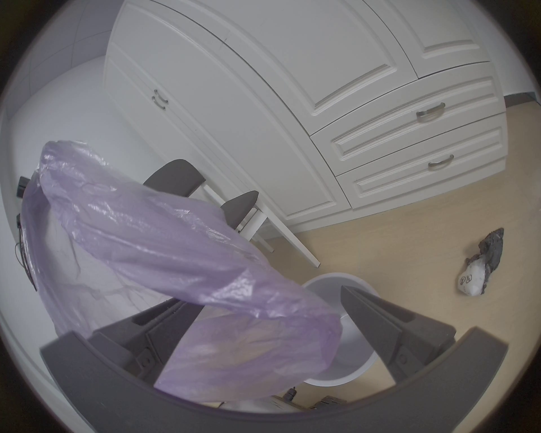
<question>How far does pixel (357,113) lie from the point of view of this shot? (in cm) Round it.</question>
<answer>34 cm</answer>
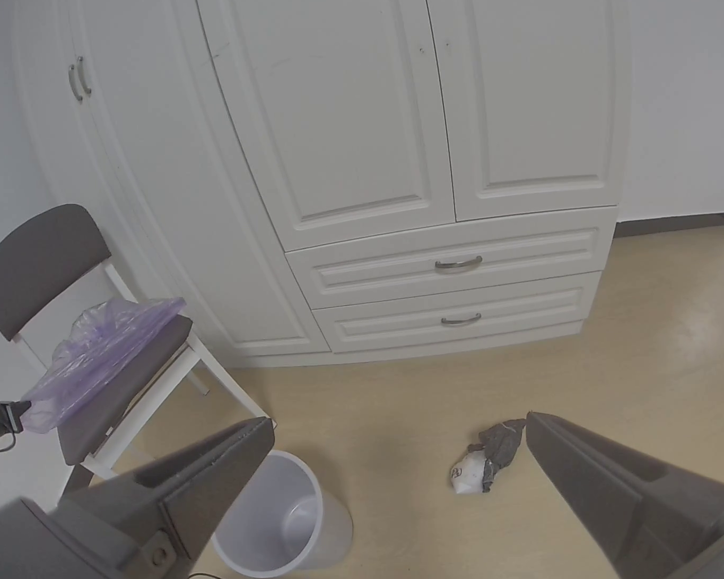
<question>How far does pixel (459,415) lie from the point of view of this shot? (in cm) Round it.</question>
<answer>66 cm</answer>
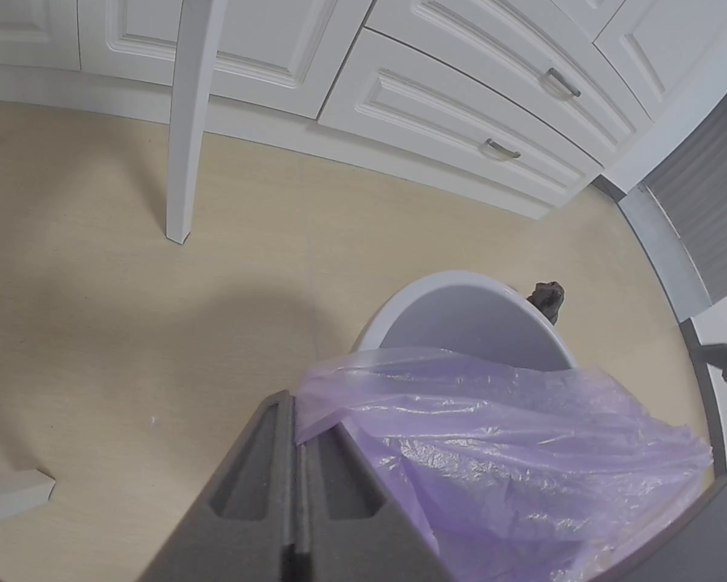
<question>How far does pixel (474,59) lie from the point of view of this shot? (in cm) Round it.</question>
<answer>43 cm</answer>
